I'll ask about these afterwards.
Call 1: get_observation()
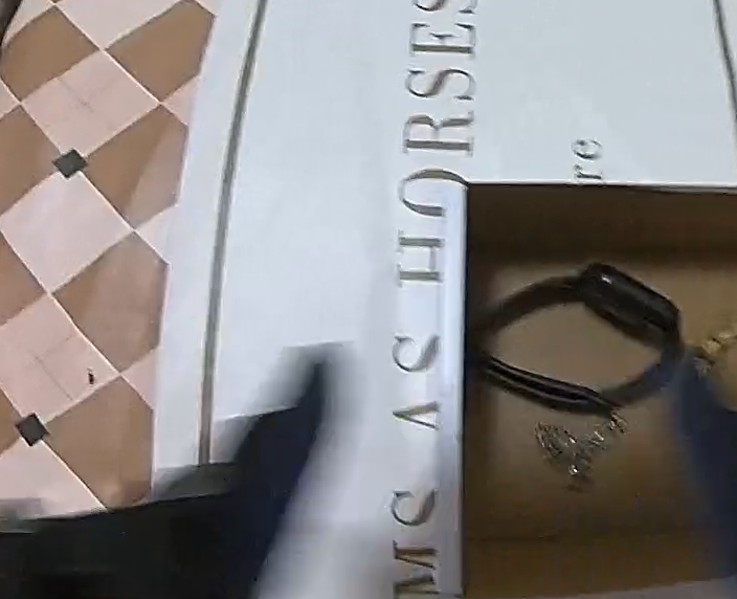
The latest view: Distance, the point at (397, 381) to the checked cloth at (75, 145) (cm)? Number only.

18.3

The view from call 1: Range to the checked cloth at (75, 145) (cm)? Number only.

27.8

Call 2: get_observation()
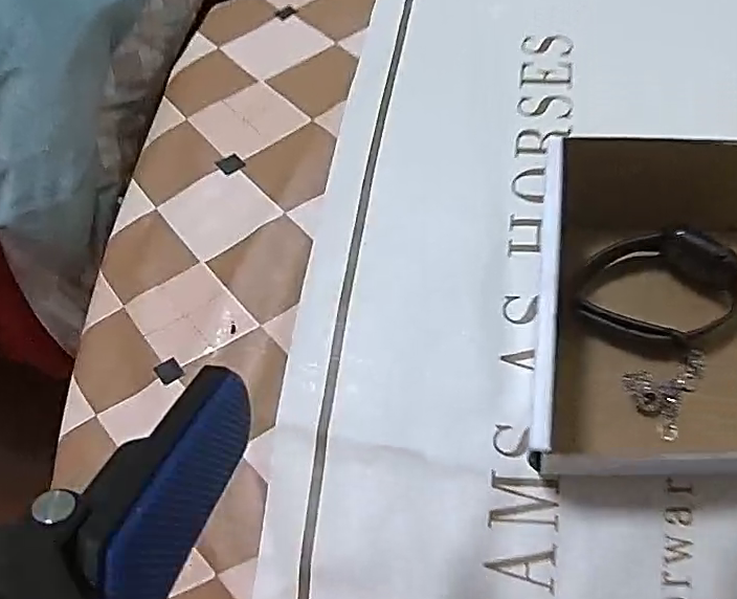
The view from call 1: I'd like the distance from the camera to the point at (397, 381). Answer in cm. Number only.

24.6

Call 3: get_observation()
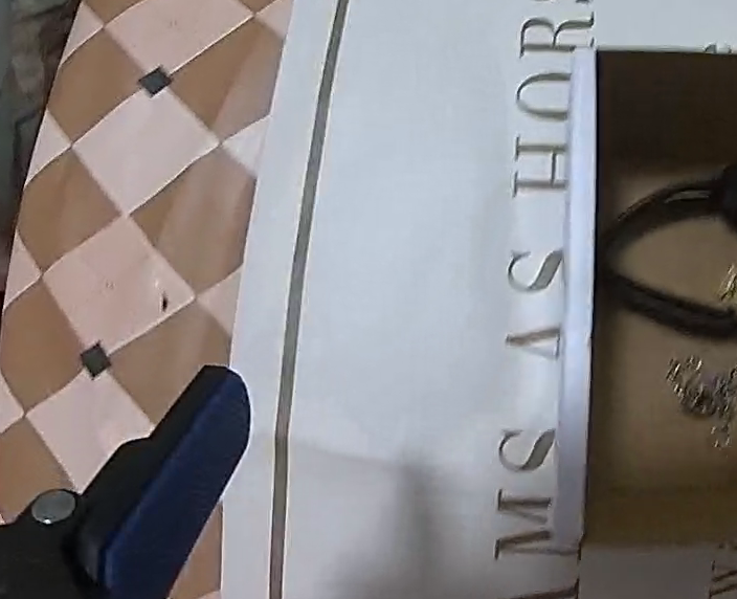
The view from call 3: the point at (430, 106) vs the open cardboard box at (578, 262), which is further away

point at (430, 106)

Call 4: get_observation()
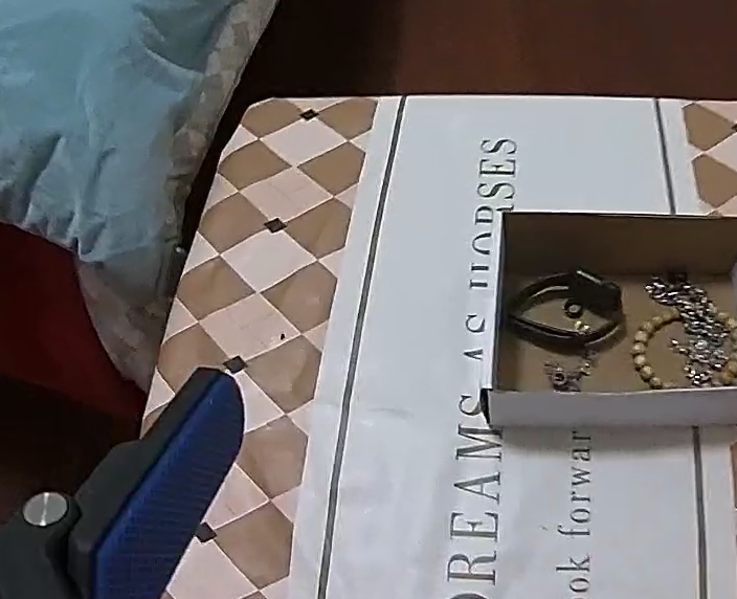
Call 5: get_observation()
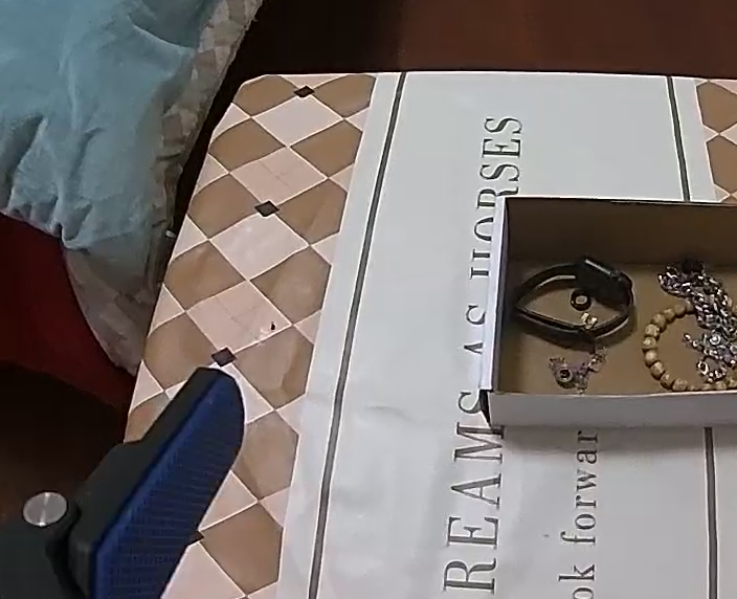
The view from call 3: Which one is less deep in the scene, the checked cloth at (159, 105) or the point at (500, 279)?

point at (500, 279)

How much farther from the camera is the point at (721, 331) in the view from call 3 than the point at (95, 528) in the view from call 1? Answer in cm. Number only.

10.6

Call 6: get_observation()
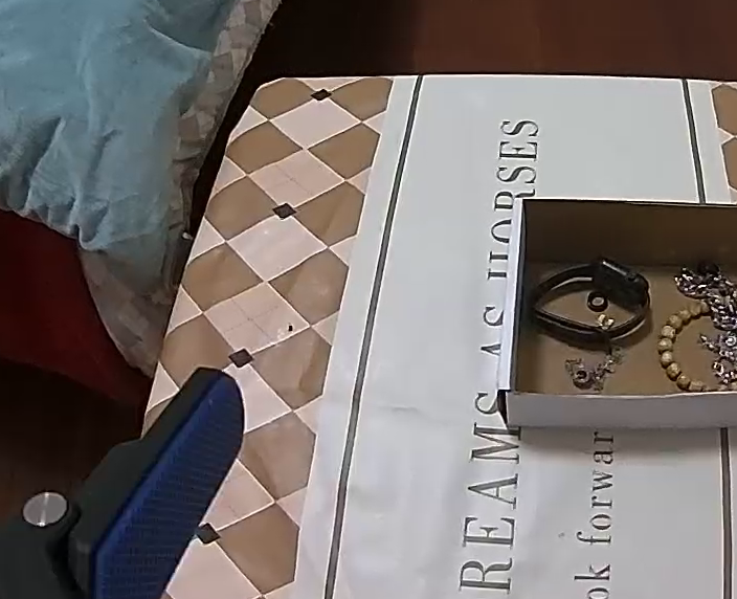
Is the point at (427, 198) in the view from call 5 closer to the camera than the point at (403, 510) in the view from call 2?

No.

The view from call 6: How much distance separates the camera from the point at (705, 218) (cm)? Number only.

34.7

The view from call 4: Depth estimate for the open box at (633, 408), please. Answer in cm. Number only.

34.3

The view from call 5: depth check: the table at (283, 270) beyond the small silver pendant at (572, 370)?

Yes.

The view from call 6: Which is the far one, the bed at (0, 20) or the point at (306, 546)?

bed at (0, 20)

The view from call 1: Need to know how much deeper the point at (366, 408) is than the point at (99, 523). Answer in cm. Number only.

16.2

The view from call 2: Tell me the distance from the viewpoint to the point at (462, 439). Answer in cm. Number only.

26.8

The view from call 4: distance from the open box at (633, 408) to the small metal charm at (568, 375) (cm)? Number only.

6.6

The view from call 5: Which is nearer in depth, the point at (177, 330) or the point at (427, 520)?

point at (427, 520)

